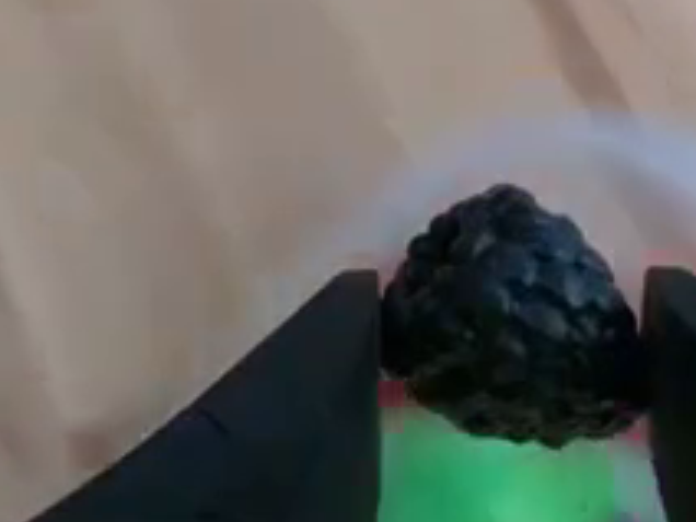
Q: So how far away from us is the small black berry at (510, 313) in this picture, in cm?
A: 10.1
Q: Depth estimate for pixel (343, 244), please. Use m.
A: 0.240
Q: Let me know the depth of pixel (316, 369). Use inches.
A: 3.3
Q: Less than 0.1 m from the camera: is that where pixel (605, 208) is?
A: no
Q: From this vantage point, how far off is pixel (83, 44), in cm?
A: 24.0
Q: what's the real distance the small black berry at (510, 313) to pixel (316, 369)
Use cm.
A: 2.5
